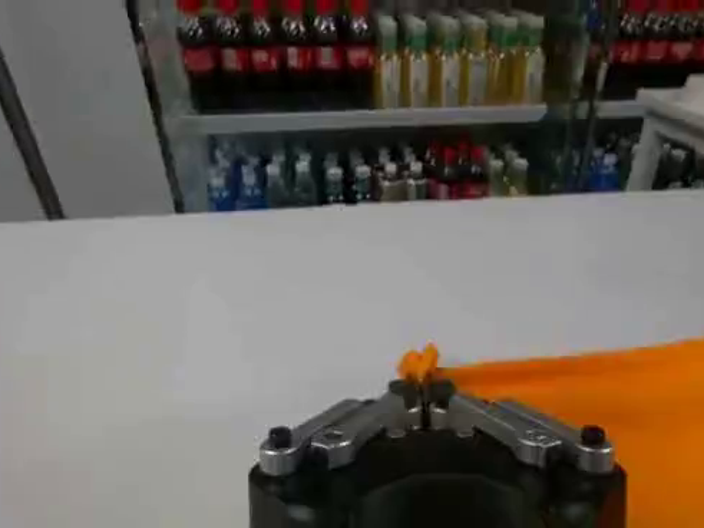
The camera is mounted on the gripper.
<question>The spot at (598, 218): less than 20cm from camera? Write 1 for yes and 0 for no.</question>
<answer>0</answer>
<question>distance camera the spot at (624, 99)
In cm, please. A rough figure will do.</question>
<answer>Maybe 112cm.</answer>
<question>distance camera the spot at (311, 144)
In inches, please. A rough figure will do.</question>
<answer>Estimated at 54in.</answer>
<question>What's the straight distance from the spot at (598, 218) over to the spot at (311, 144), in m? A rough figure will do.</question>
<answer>I get 1.02m.</answer>
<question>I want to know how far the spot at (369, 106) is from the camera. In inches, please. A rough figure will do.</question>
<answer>It's about 45in away.</answer>
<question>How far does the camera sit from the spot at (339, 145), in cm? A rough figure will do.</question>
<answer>138cm.</answer>
